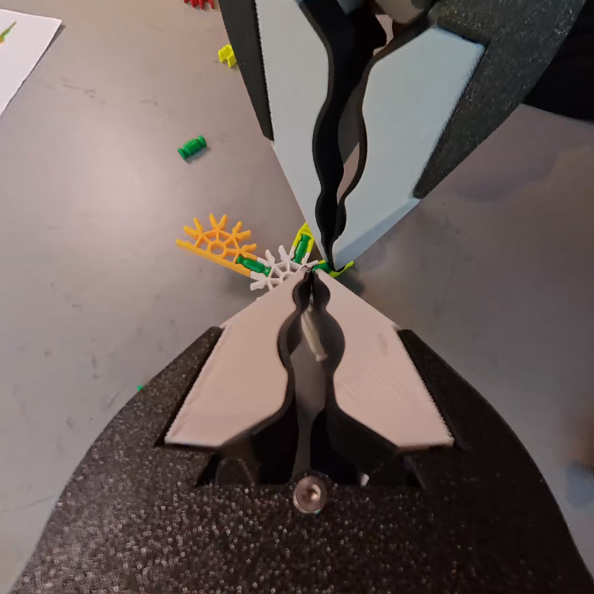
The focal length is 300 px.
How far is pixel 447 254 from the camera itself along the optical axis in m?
0.17

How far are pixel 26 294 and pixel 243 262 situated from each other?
11.2 cm

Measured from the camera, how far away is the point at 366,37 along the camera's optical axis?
10.3 centimetres

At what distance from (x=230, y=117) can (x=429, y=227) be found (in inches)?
5.75

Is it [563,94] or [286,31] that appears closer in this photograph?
[286,31]

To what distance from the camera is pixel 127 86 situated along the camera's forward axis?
0.689ft

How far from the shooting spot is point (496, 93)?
6.9 cm

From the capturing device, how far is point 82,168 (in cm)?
18.9

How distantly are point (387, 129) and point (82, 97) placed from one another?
0.22 meters

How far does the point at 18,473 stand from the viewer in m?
0.14

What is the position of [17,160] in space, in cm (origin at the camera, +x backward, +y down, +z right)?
(-19.1, -8.0, -16.2)

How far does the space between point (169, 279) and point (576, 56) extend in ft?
0.97

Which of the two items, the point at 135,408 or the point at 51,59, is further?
the point at 51,59

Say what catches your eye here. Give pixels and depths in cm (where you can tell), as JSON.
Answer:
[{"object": "grey counter", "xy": [113, 218], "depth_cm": 17.8}, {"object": "white snowflake-shaped connector", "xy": [275, 268], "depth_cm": 15.7}, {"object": "green rod", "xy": [251, 263], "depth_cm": 15.7}, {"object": "yellow clip", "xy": [226, 56]}, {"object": "pale rod", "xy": [316, 338], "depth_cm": 15.5}, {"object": "orange fan-shaped connector", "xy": [218, 243], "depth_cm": 16.1}]

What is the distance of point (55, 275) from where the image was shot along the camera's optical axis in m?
0.17

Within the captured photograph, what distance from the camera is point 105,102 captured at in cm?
20.6

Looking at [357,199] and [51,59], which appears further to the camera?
[51,59]

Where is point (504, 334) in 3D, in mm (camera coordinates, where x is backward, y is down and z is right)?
(-154, 21, 113)
